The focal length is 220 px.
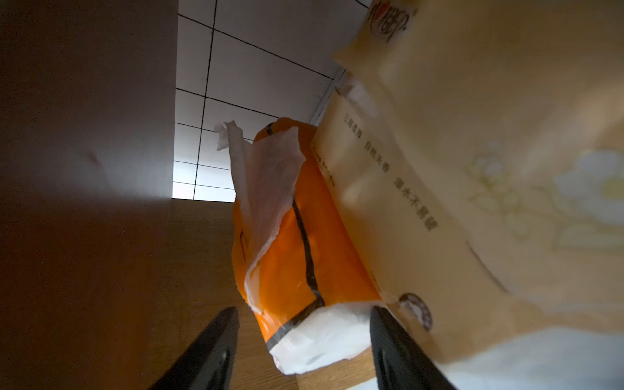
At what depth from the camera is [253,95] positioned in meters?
0.321

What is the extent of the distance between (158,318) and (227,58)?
0.288 metres

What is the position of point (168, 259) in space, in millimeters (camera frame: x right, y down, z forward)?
(-169, 74, 269)

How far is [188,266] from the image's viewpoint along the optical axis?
0.892 ft

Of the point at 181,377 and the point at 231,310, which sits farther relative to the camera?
the point at 231,310

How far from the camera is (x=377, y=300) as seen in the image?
9.4 centimetres

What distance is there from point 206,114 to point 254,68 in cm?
11.3

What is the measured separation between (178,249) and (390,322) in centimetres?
28.1

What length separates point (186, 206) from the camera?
13.04 inches

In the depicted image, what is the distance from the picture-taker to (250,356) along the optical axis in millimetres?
232

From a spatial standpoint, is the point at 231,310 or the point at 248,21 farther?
the point at 248,21

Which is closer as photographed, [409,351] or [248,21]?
[409,351]

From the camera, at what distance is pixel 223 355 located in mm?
81

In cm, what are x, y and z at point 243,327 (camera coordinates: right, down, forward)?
(-7.1, 14.0, 24.8)

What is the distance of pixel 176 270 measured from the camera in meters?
0.263

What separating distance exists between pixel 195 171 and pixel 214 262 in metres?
0.248

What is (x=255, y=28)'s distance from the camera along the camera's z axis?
0.253m
